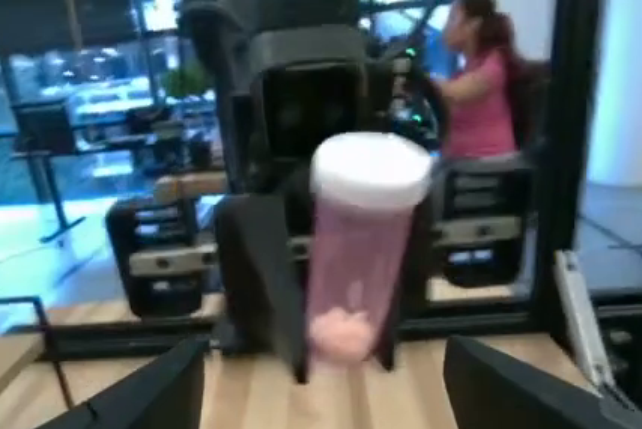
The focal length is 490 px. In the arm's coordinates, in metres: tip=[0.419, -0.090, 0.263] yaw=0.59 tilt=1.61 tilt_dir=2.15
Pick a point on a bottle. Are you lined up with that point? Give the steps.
Bottle: at (361, 247)
Where the gripper would land if it went straight down: below the image
Error right in the image ≈ 0.011 m
Error up in the image ≈ 0.015 m
Image right, in the arm's axes = (cos(yaw), sin(yaw)) = (cos(0.59), sin(0.59)) = (0.831, 0.556)
Image up, in the arm's axes = (-sin(yaw), cos(yaw)) = (-0.556, 0.831)
Move = error right * image right + error up * image up = 0.011 * (0.831, 0.556) + 0.015 * (-0.556, 0.831) = (0.001, 0.019) m
Target = tip + move = (0.419, -0.090) + (0.001, 0.019) = (0.420, -0.071) m
Length of the move = sqrt(0.001^2 + 0.019^2) = 0.019 m
Lined up (within 0.02 m)? 0.019 < 0.02, so yes
